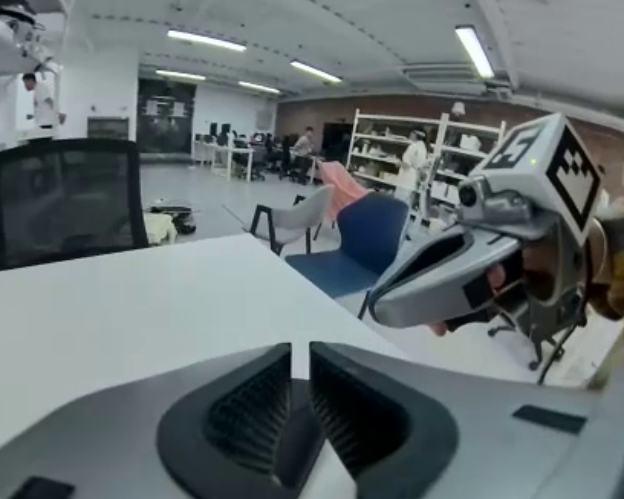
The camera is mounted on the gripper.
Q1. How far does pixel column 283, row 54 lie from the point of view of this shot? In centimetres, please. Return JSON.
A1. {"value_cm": 363.0}

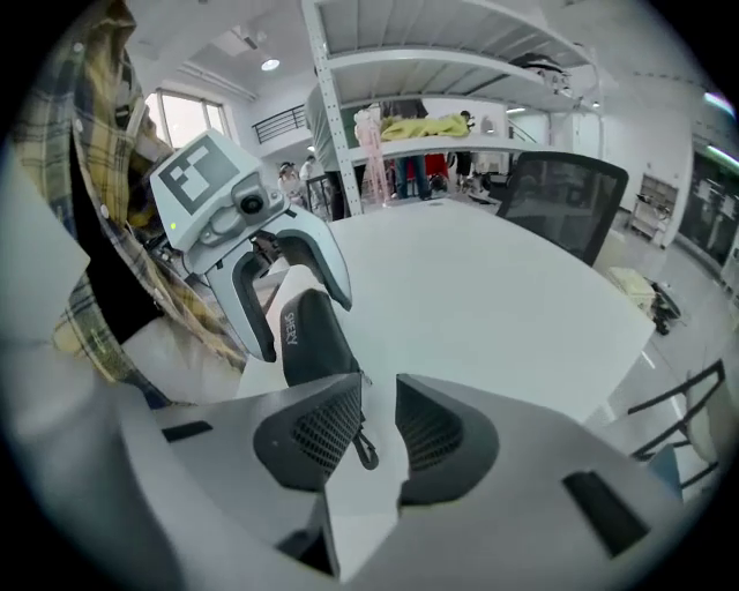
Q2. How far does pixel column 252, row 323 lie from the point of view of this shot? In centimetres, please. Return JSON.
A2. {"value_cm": 12.3}

